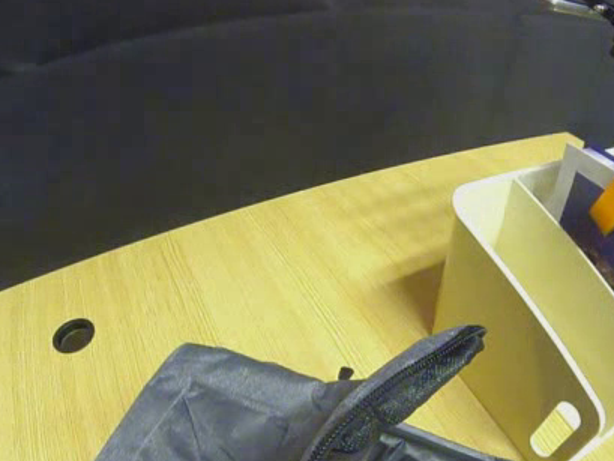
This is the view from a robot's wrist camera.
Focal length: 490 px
**Tell me how far it is between the wooden table located at (234, 271) and the grey schoolbag located at (204, 451). (Unit: m) Reply in plain English.**
Just about 0.291m.

**Measure how far the cream bookshelf located at (520, 331) and pixel (294, 253) are from each other. (Unit: m) Reply in plain English.**
~0.349m

**I'd like the distance from the camera to the wooden table located at (234, 271). (Unit: m) Reply in plain English.**
Maybe 0.618m.

**Along the viewing direction, how far away is the grey schoolbag located at (204, 451), in m? Reply in plain English.**
Close to 0.375m.

**which is nearer, the cream bookshelf located at (520, 331) or pixel (484, 386)
Reply in plain English.**
Going with the cream bookshelf located at (520, 331).

